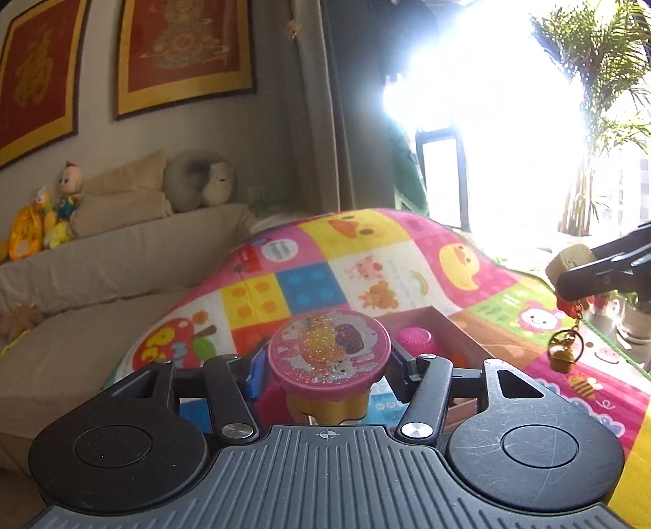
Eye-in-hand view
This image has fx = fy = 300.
Query: I'd like the distance from the camera to point (405,19). No need to be exact.
Result: 142 centimetres.
Query: What's the distance from my viewpoint to the toy at (329,354)? No need to be exact.
Result: 11 centimetres.
Query: Point (356,361) or point (349,189), which one's closer?
Result: Point (356,361).
Query: Next, the distance between the toy at (329,354) and point (356,361). No need to be exact.
Result: 1 centimetre.
Query: Between point (131,83) and point (293,219), what's the distance? No need to be exact.
Result: 108 centimetres.
Query: What's the camera depth reading for point (293,219)? No need to be exact.
Result: 94 centimetres.
